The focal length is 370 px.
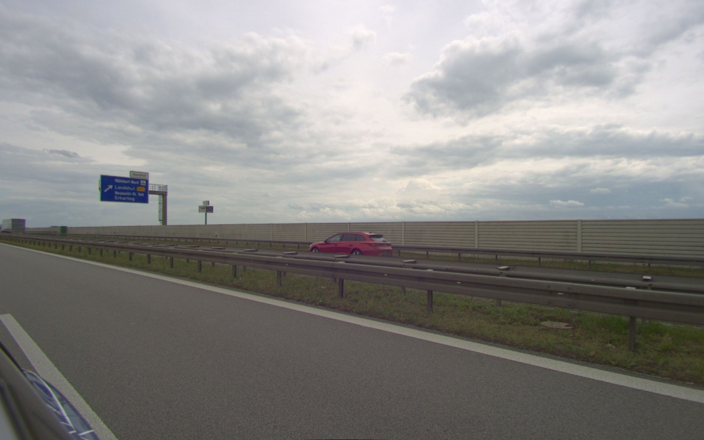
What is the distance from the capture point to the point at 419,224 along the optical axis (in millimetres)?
23222

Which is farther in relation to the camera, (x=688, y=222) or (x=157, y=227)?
(x=157, y=227)

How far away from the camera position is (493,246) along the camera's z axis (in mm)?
19989

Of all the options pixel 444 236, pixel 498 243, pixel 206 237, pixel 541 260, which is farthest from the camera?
pixel 206 237

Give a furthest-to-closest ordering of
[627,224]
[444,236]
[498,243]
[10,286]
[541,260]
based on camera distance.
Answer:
1. [444,236]
2. [498,243]
3. [541,260]
4. [627,224]
5. [10,286]

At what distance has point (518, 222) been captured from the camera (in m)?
19.1

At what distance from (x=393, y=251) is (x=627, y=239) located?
408 inches

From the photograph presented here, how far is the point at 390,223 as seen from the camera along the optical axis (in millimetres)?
24809

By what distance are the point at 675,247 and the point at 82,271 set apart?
22.5m

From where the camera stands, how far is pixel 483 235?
2039 cm

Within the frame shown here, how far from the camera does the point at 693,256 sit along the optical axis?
14570 millimetres

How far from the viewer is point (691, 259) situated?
13313 mm

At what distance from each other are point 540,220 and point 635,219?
377 centimetres

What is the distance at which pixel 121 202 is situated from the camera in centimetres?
5096

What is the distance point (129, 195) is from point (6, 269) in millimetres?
42891

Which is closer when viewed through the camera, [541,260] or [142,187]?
[541,260]

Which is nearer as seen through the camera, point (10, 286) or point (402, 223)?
point (10, 286)

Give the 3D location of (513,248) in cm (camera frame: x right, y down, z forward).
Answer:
(881, 154, 1926)

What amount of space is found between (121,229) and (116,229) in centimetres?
310

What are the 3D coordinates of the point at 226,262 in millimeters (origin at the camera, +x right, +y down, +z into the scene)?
(-3126, 1107, 9547)

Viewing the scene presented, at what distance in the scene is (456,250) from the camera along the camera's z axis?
19.5 meters

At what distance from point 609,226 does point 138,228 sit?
201 ft

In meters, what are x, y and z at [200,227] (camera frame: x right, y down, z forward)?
(-17.65, 1.03, 44.26)
